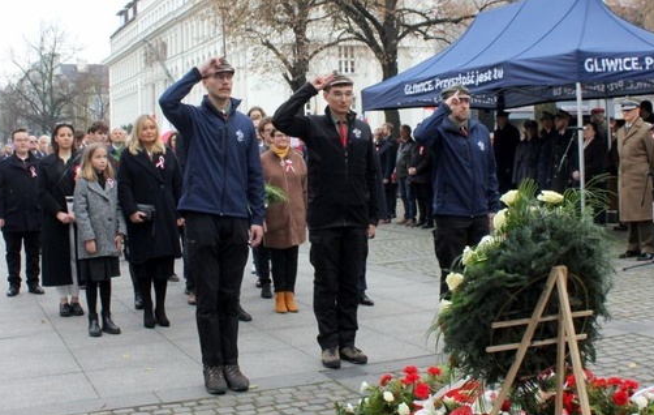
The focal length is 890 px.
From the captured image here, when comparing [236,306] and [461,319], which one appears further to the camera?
[236,306]

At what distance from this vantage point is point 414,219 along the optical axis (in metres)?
19.1

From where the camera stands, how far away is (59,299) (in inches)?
413

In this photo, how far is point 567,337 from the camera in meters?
4.10

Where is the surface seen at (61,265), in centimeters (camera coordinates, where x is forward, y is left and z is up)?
(926, 270, -59)

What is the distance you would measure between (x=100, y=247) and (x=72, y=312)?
51.3 inches

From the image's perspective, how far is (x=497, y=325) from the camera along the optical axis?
397cm

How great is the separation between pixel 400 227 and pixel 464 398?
45.4ft

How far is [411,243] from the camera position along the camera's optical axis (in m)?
15.4

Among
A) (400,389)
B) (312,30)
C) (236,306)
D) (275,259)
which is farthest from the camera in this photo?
(312,30)

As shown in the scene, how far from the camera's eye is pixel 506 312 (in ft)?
13.4

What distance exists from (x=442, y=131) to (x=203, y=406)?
282cm

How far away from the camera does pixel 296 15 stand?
92.9 feet

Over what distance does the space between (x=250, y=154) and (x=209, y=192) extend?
0.48 m

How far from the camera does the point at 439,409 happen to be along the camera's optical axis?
4754 millimetres

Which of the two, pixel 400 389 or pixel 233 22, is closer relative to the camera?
pixel 400 389

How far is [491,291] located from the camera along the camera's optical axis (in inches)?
160

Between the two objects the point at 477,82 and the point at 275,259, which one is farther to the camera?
the point at 477,82

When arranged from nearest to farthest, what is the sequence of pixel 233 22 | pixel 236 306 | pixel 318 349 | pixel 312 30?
pixel 236 306 → pixel 318 349 → pixel 233 22 → pixel 312 30

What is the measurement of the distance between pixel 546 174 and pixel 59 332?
897 centimetres

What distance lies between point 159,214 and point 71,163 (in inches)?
57.2

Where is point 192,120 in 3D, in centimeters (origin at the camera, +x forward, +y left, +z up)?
(606, 91, 59)

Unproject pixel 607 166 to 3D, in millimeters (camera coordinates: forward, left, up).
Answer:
(14907, -4743, 692)
